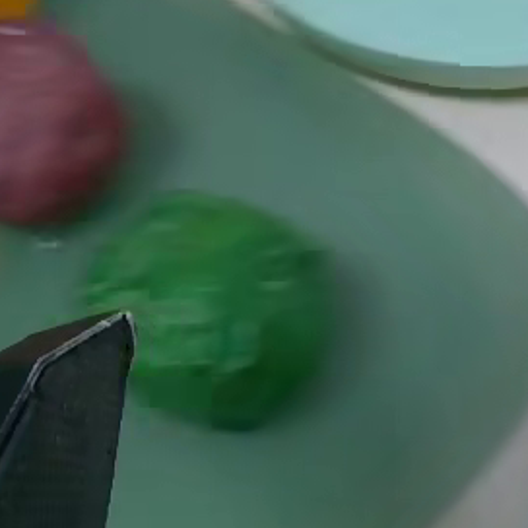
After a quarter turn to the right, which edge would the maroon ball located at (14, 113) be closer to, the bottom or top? Top
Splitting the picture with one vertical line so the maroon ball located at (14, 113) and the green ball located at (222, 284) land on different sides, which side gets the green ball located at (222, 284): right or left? Right
